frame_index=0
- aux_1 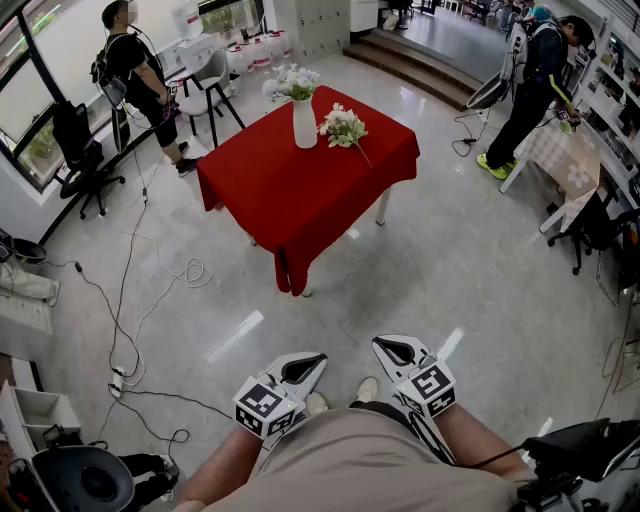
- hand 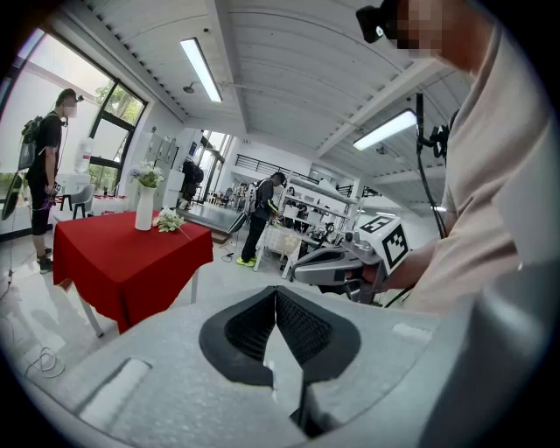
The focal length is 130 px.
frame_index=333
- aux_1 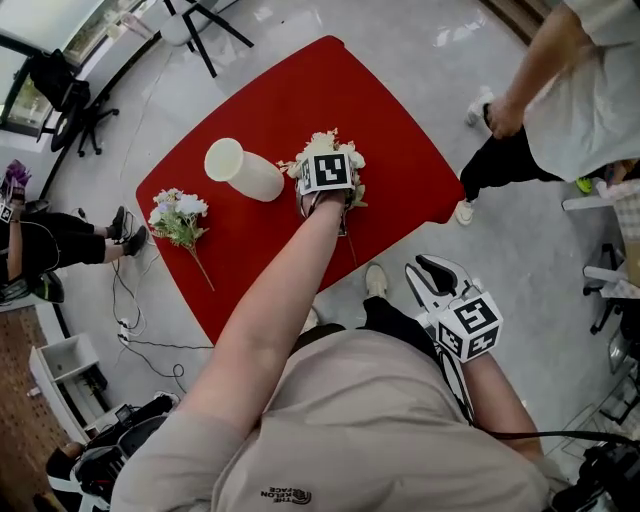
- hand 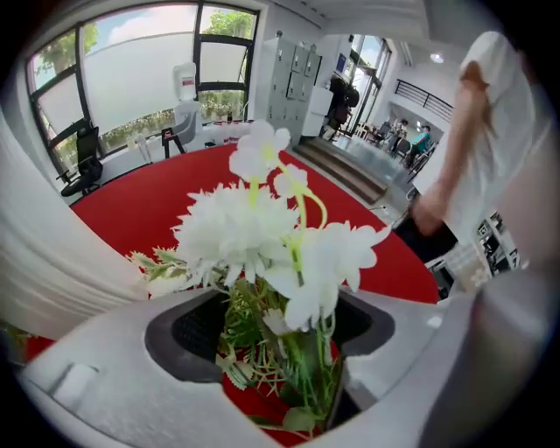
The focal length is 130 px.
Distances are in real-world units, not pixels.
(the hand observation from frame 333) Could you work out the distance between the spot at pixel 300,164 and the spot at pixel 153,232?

1.1 ft.

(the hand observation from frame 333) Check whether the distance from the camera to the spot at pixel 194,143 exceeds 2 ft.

Yes.

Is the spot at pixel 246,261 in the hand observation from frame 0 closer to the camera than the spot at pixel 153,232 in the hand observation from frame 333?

No.

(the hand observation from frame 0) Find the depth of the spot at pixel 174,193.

9.8 ft.

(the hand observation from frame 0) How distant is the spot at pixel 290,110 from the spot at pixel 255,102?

2.2 ft.

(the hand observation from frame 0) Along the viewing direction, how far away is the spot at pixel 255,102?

6.5 ft.

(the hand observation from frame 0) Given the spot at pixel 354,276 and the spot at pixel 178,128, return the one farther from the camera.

The spot at pixel 178,128.

